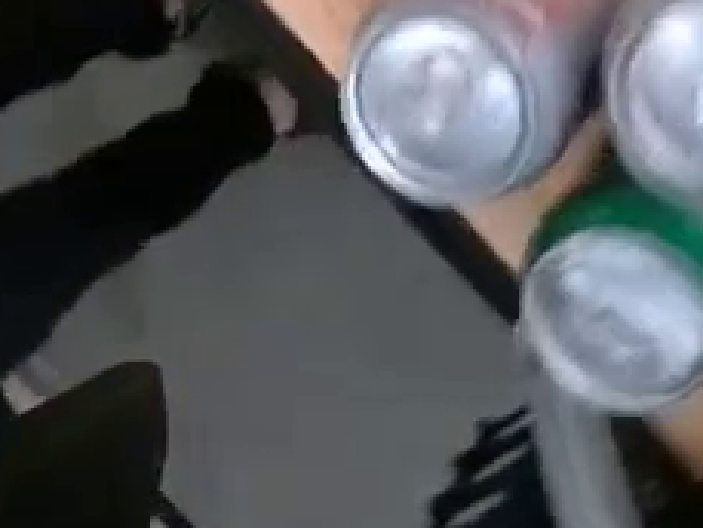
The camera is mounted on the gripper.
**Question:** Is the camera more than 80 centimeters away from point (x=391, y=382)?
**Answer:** No.

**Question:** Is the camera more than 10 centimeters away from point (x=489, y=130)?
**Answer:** Yes.

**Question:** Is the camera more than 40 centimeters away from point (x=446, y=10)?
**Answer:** No.

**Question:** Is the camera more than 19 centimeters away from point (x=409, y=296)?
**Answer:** Yes.

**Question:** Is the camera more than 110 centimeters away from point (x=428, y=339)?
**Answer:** No.

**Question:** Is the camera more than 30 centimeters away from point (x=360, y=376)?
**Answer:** Yes.

